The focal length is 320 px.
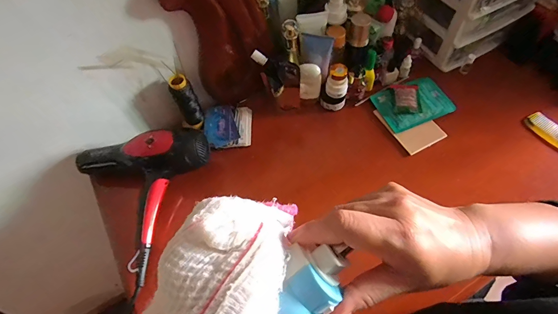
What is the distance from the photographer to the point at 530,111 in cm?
62.8

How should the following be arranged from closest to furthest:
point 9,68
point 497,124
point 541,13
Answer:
point 9,68
point 497,124
point 541,13

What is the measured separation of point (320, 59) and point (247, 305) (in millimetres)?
532

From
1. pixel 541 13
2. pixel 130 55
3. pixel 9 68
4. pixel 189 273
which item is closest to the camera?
pixel 189 273

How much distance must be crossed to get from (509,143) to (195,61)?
615 mm

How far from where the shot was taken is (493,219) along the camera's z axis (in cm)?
23.6

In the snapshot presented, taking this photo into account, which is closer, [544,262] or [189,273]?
[189,273]

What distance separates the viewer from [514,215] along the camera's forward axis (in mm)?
247

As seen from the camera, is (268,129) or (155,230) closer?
(155,230)

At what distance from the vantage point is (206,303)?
0.588 ft

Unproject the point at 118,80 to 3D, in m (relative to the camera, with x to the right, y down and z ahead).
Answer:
(-0.273, -0.130, 0.563)

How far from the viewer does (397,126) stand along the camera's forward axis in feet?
2.08

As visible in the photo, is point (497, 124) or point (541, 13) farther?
point (541, 13)

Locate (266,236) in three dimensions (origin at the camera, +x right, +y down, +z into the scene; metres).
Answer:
(-0.007, 0.049, 0.199)

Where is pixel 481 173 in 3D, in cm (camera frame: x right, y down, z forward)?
(40.4, 3.3, 61.6)

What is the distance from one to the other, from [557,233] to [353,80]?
17.90 inches

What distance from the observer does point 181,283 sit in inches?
7.42

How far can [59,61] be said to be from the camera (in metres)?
0.50

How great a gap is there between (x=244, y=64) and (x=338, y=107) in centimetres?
21.0

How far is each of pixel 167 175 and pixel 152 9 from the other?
26.4cm

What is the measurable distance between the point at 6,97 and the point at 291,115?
0.47 m

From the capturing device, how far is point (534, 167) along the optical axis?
57.7cm

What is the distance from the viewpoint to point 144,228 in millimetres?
535
